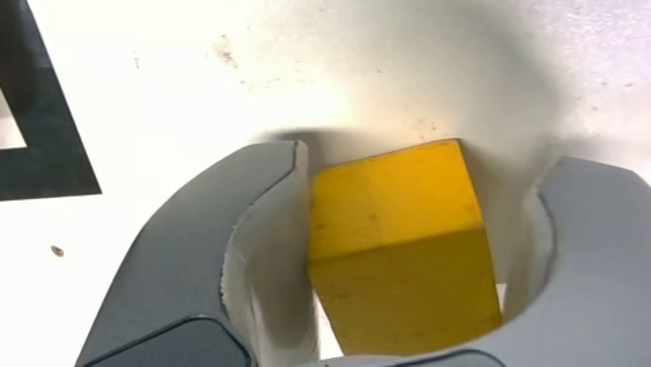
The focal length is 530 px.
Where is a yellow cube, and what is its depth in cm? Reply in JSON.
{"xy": [399, 262], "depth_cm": 11.4}
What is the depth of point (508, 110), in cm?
13.0
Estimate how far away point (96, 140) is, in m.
0.148
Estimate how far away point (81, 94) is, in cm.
14.1
